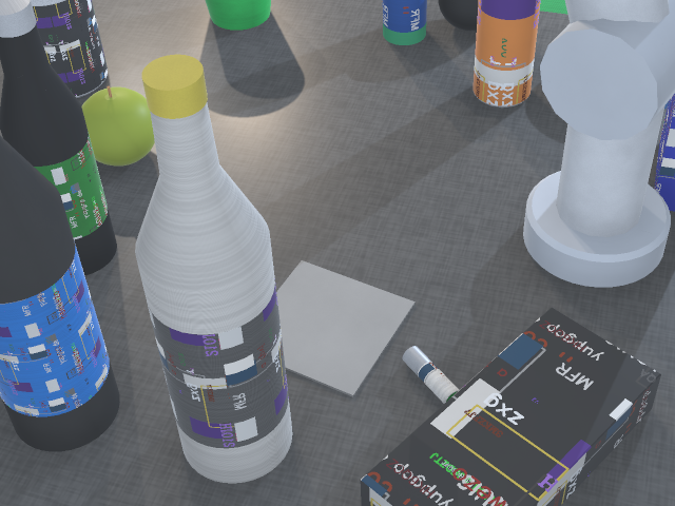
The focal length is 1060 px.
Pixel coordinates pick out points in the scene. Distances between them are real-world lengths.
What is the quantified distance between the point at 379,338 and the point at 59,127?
275mm

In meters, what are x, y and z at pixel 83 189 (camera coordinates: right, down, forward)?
(-0.190, -0.048, 0.790)

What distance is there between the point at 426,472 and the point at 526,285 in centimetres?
21.7

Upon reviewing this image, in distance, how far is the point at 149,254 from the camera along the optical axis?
1.880 ft

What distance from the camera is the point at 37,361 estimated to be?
65.5cm

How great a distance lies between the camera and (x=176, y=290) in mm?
570

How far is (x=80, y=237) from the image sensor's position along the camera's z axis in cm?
81.4

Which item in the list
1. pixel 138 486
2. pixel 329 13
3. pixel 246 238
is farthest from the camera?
pixel 329 13

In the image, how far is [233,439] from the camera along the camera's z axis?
0.664 m

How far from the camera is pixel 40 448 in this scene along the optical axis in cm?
72.2

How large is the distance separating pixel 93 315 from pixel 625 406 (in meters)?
0.348

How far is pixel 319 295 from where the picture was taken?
0.813 metres

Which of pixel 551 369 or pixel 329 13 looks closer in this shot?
pixel 551 369

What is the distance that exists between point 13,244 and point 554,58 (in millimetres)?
366

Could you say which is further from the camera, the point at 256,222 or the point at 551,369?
the point at 551,369

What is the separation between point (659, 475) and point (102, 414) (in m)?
0.373

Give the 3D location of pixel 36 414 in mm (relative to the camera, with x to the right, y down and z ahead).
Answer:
(-197, 106, 692)

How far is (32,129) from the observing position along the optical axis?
74.0cm

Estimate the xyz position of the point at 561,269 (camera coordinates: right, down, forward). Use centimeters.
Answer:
(17.0, 1.2, 80.7)

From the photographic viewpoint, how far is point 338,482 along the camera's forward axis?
0.697 meters

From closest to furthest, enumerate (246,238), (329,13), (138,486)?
(246,238)
(138,486)
(329,13)

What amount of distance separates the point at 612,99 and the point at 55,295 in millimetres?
376
